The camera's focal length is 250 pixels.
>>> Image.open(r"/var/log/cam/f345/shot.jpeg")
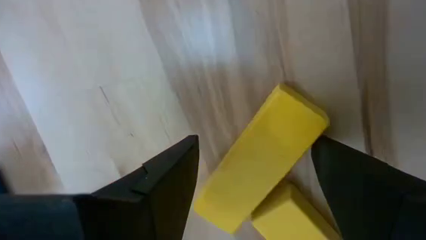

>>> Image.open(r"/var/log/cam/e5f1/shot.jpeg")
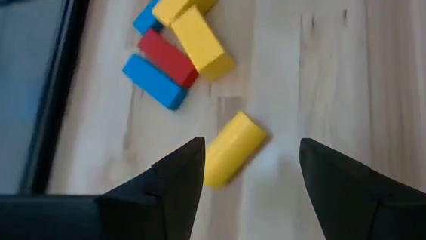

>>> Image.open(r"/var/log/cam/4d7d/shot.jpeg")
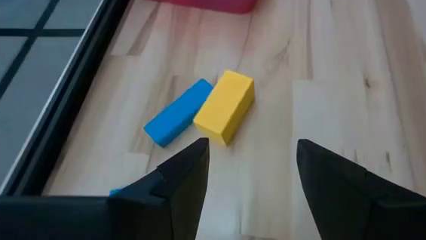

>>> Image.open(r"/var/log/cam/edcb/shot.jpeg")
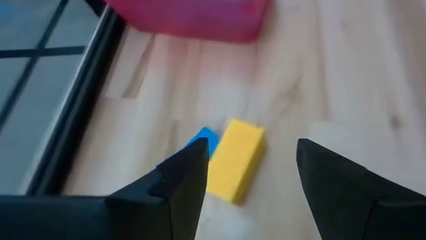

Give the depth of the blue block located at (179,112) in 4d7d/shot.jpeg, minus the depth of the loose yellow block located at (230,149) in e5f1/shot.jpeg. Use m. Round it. 0.05 metres.
